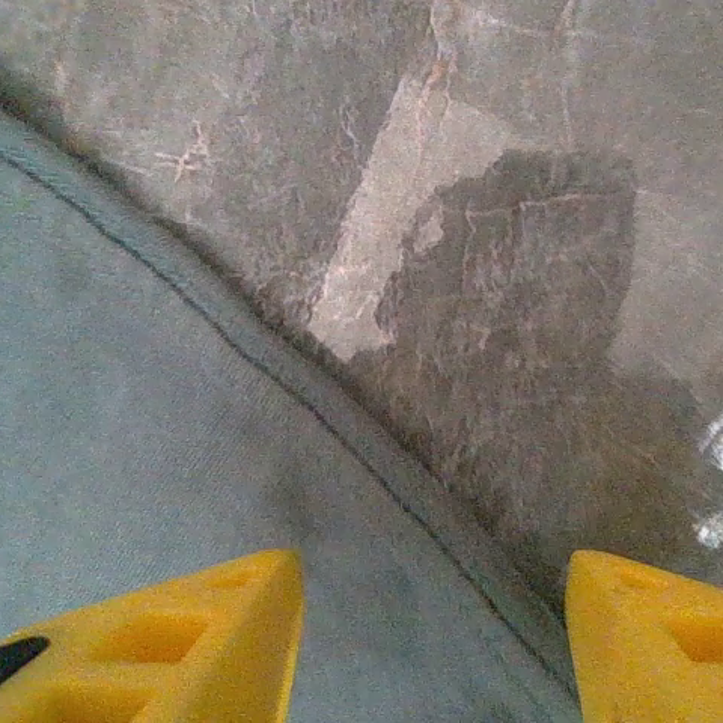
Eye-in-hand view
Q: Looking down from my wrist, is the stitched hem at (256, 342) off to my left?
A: Yes.
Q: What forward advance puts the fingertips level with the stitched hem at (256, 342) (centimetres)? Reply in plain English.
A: The axial distance from the jaws to the stitched hem at (256, 342) is 2.0cm.
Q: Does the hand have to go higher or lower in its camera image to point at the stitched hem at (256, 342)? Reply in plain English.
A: To point right at the stitched hem at (256, 342), the image-frame shift for the gripper is up.
